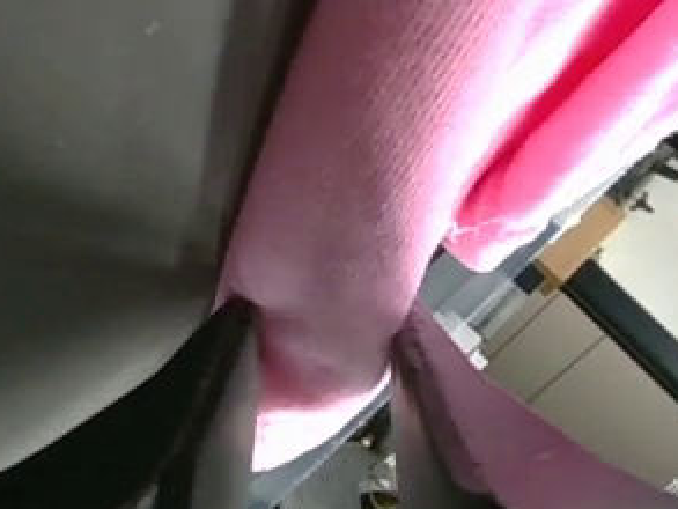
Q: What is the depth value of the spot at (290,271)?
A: 124 mm
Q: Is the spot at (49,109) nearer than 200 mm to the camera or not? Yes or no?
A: yes
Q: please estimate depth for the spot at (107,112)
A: 75 mm
